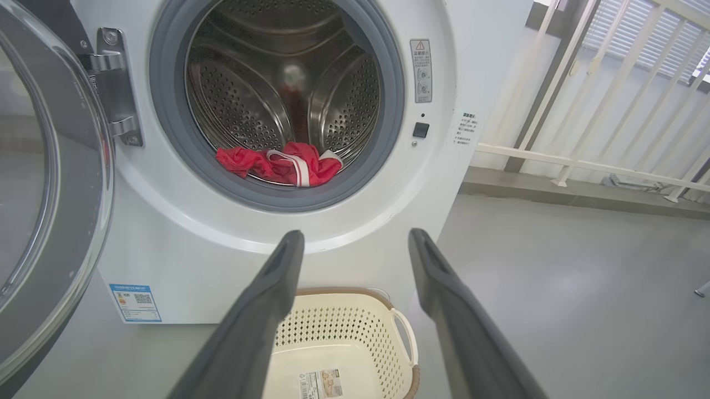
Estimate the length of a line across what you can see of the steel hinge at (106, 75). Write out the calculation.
True span ≈ 12.5 cm
Opposite edges: (98, 30), (118, 137)
Span in pixels = √((118 − 98)² + (137 − 30)²) = 109 px
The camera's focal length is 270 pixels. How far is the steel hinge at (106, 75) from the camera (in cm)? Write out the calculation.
Depth = focal length × true span ÷ span in pixels = 270 × 12.5 ÷ 109 = 31.0 cm
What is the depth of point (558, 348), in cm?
71.5
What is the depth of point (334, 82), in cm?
69.4
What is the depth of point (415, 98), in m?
0.40
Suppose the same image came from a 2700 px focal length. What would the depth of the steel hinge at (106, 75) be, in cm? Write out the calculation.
Depth = focal length × true span ÷ span in pixels = 2700 × 12.5 ÷ 109 = 309.6 cm
